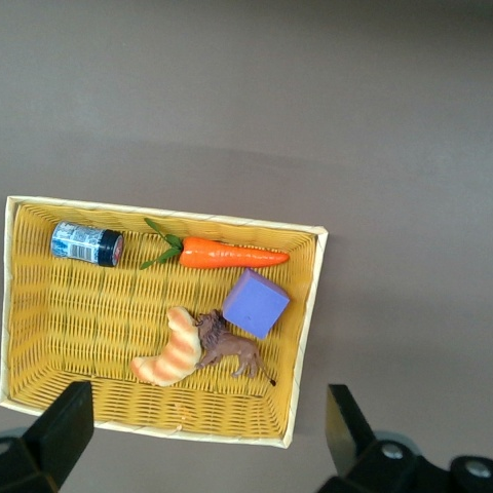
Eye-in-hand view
The yellow woven tray — how wide is it in reality in meters?
=> 0.382
Can the hand, opened 0.14 metres, get around the purple block? Return a boolean.
=> True
Estimate the camera's range to the carrot seen at 199,252. Measure in meters.
=> 0.509
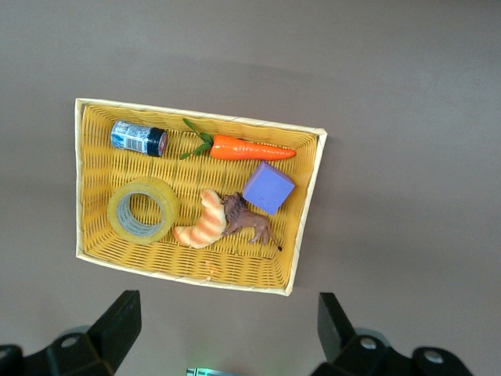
The tape seen at 139,233 — how wide is it in reality in meters?
=> 0.120
Estimate the camera's range to the croissant. Measure in meters.
=> 0.539
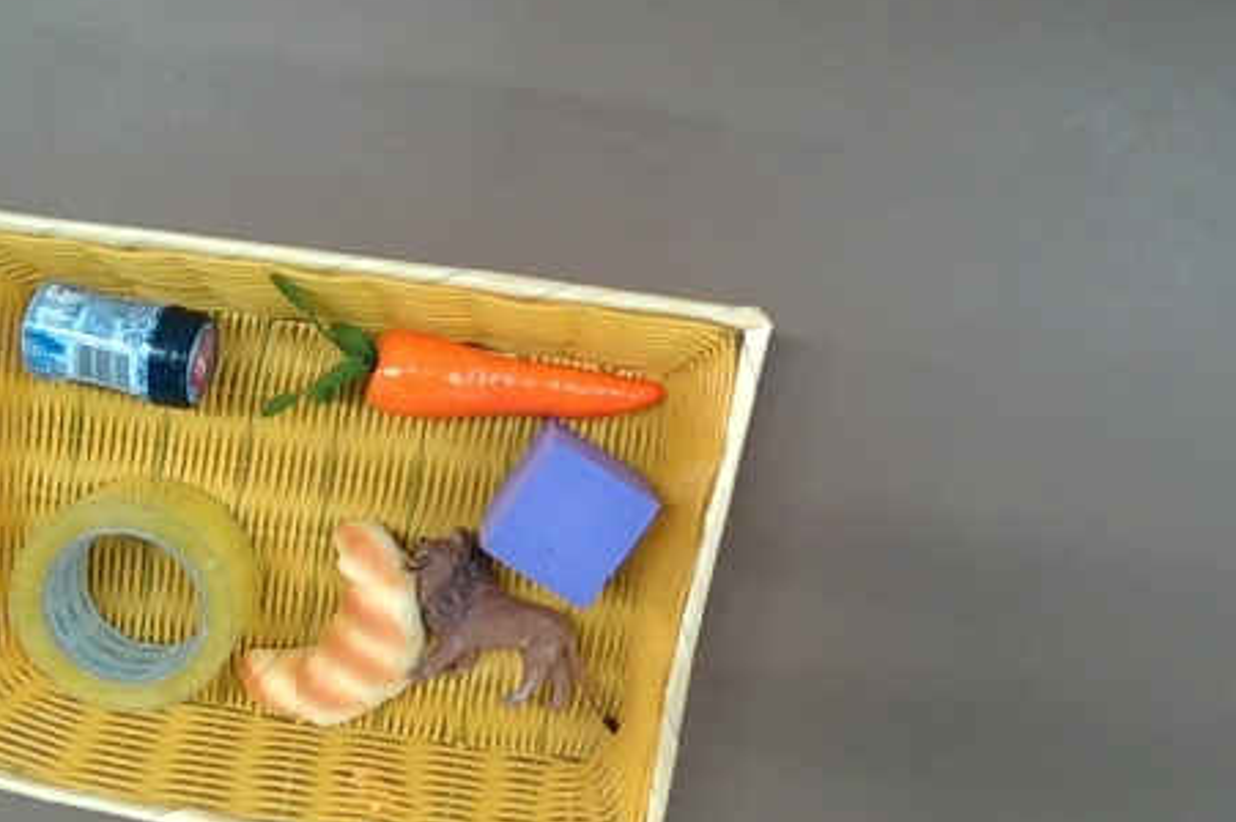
Estimate the camera's range to the tape seen at 116,669. Measure in meters.
=> 0.541
